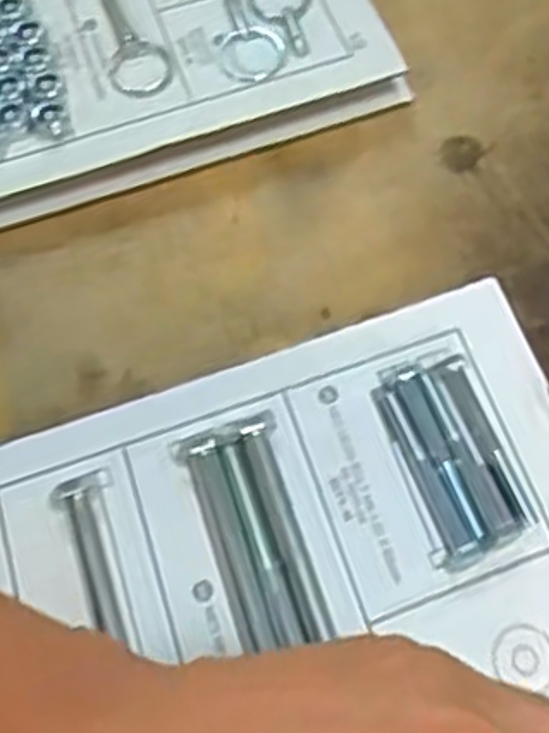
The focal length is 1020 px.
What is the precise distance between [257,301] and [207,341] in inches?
1.05

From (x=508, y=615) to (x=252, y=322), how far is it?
15.0 centimetres

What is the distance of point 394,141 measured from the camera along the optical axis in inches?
18.24

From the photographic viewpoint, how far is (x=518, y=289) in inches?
17.08

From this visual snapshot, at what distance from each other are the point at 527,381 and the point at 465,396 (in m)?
0.027

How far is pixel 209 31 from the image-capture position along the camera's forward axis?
0.462 meters

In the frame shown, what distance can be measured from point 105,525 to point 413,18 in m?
0.278

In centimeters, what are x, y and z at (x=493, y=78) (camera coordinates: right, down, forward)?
(10.5, -13.8, 47.4)

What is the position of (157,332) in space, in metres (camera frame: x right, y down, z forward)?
(-0.048, -0.015, 0.432)

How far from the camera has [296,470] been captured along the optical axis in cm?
40.3

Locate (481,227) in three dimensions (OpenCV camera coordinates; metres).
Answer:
(0.092, -0.061, 0.446)

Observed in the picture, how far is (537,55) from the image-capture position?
480 millimetres

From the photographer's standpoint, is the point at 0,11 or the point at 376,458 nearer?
the point at 376,458

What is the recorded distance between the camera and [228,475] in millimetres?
398

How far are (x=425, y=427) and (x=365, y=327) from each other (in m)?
0.049

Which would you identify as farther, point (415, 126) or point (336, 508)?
point (415, 126)

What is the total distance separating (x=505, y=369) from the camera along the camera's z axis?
0.411 meters

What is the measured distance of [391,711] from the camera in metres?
0.247

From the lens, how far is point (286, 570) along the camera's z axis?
38.2cm

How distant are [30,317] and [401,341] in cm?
15.4

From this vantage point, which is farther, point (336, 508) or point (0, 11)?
point (0, 11)
